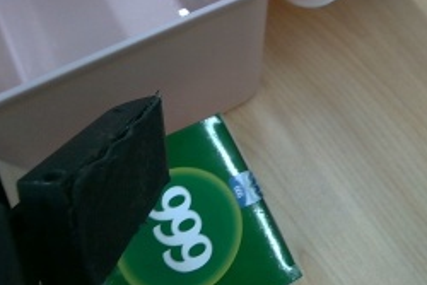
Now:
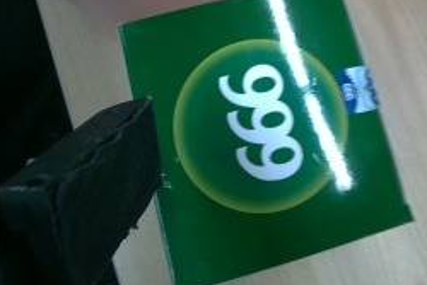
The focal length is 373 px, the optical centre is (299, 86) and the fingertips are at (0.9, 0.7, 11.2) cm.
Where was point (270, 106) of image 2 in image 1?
[183, 215]
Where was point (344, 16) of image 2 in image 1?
[229, 139]
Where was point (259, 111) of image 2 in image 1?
[176, 221]
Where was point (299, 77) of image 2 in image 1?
[202, 189]
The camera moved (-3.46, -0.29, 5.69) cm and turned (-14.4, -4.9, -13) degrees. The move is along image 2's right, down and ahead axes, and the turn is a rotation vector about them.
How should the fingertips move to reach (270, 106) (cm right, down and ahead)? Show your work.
Same point in image 1: (183, 215)
Lens distortion: small
Without the rotation = (183, 215) rotated by (14.4, 4.9, 13) degrees = (207, 92)
Parallax in x = 207 - 270 = -63 px
Pixels from centre = 207 - 299 = -92 px
Depth = (focal length * move right - pixels from centre * move ahead) / parallax = (373 * (-3.46) - (-92) * 5.69) / (-63) = (-1290.58 - (-523.48)) / (-63) = -767.1 / (-63) = 12.2 cm
Right of the camera = (x - centre x) * depth / focal length = (270 - 299) * 12.2 / 373 = -0.9 cm
Down from the camera = (y - centre y) * depth / focal length = (106 - 86) * 12.2 / 373 = 0.7 cm
From the fingertips = (right, down, depth) - fingertips = (-0.9, 0.7, 12.2) - (0.9, 0.7, 11.2) = (-1.8, 0.0, 1.0) cm
Would closing now pinch that exact spot? maybe
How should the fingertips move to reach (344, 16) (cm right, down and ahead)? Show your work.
Same point in image 1: (229, 139)
Lens distortion: small
Without the rotation = (229, 139) rotated by (14.4, 4.9, 13) degrees = (262, 32)
Parallax in x = 262 - 344 = -82 px
Pixels from centre = 262 - 299 = -37 px
Depth = (focal length * move right - pixels from centre * move ahead) / parallax = (373 * (-3.46) - (-37) * 5.69) / (-82) = (-1290.58 - (-210.53)) / (-82) = -1080.05 / (-82) = 13.2 cm
Right of the camera = (x - centre x) * depth / focal length = (344 - 299) * 13.2 / 373 = 1.6 cm
Down from the camera = (y - centre y) * depth / focal length = (16 - 86) * 13.2 / 373 = -2.5 cm
From the fingertips = (right, down, depth) - fingertips = (1.6, -2.5, 13.2) - (0.9, 0.7, 11.2) = (0.7, -3.2, 2.0) cm
Would closing now pinch that exact spot? no
